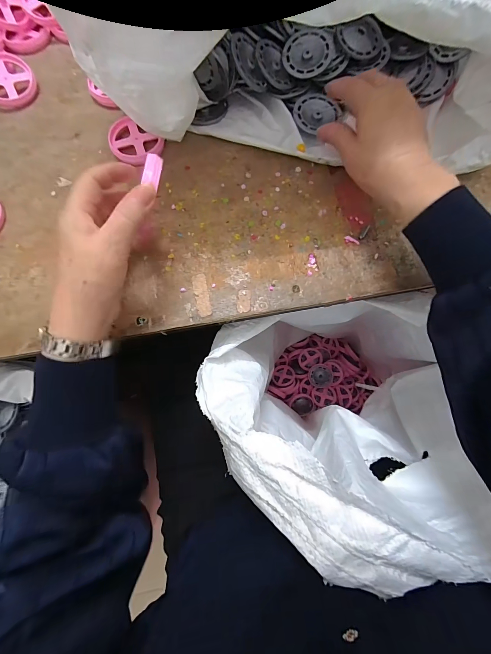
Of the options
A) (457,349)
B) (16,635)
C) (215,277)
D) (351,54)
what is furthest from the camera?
(351,54)

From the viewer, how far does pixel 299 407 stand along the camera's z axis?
30.46 inches

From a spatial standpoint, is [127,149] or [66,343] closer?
[66,343]

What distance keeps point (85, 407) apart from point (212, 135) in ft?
1.089

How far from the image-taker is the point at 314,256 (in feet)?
1.055

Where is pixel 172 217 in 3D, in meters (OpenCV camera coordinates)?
(-0.083, -0.125, 0.332)

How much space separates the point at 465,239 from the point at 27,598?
416mm

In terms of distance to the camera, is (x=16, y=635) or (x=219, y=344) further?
(x=219, y=344)

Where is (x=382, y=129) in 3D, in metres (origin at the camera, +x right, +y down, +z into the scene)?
(0.118, -0.170, 0.250)

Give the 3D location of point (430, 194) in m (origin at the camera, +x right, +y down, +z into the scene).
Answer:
(0.152, -0.109, 0.239)

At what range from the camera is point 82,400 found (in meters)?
0.241

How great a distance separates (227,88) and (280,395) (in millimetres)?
653

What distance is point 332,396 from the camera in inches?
30.87

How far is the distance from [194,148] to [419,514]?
1.581ft

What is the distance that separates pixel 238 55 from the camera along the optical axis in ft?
1.032

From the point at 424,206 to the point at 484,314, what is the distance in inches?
3.91

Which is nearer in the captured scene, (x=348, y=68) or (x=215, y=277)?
(x=215, y=277)

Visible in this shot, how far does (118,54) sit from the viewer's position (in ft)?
0.766

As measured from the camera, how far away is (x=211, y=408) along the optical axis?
30.2cm

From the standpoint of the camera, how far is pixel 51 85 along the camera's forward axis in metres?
0.381

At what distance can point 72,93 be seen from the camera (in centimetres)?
38.2

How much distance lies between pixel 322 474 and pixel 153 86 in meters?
0.366

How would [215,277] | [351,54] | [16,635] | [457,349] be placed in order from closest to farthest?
[16,635] < [457,349] < [215,277] < [351,54]
